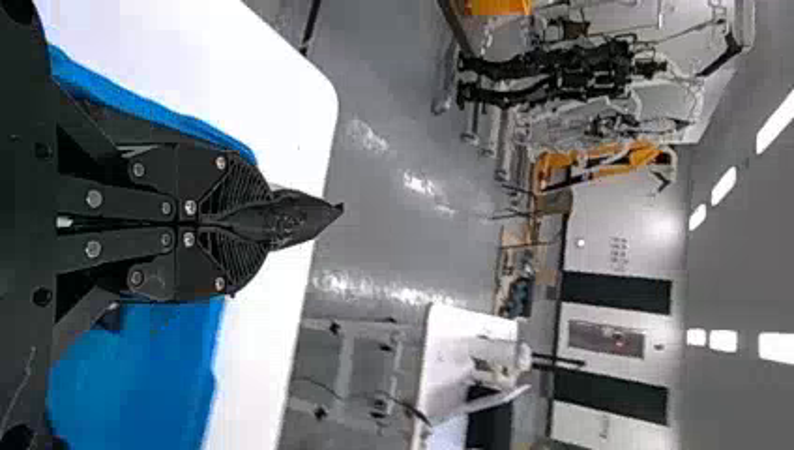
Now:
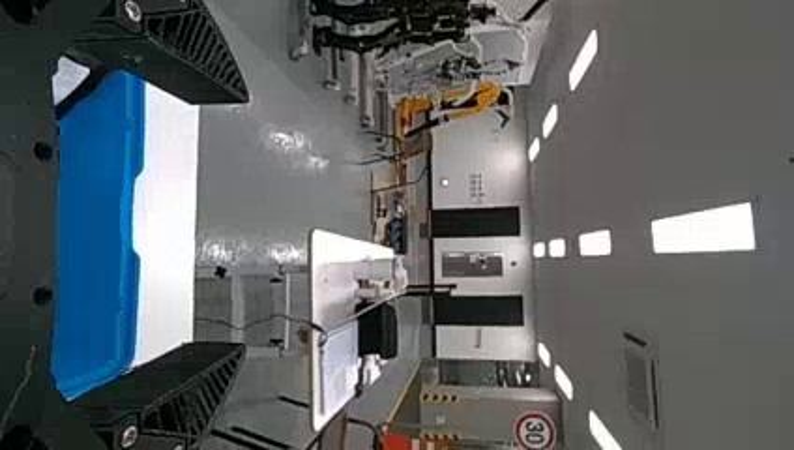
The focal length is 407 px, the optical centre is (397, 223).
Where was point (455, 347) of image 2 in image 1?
[576, 431]
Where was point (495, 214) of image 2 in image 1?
[640, 286]
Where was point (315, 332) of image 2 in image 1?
[419, 422]
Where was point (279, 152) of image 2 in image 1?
[411, 200]
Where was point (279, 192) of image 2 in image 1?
[405, 242]
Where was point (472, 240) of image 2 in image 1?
[608, 312]
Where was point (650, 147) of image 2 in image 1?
out of view
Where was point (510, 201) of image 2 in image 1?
[660, 273]
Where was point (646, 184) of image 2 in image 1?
out of view
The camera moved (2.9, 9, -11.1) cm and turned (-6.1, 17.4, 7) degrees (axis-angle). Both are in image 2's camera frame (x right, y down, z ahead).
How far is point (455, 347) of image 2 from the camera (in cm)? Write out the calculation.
Same point in image 1: (576, 431)
Lens distortion: small
Corrected for the turn = (576, 431) rotated by (6.1, -17.4, -7) degrees = (456, 351)
Disparity in y = 351 - 347 = 4 px, too small to triangulate
Depth ≈ 896.9 cm
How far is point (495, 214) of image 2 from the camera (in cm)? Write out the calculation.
Same point in image 1: (640, 286)
Lens distortion: small
Corrected for the turn = (640, 286) rotated by (6.1, -17.4, -7) degrees = (496, 218)
Disparity in y = 218 - 214 = 4 px, too small to triangulate
Depth ≈ 861.4 cm
